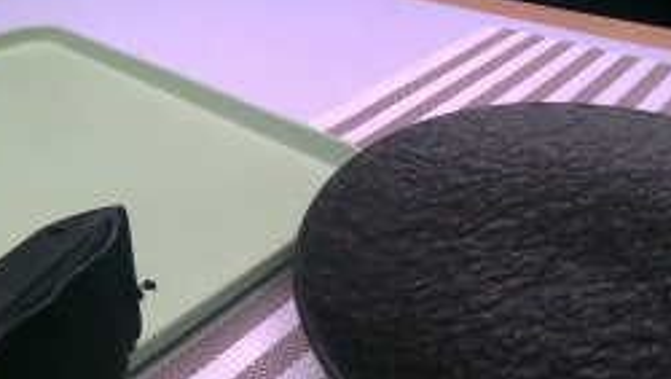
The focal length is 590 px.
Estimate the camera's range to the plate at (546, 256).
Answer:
0.212 m
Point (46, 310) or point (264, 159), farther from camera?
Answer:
point (264, 159)
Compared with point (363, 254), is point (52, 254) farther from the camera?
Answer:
no
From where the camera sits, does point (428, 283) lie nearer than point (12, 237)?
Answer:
yes
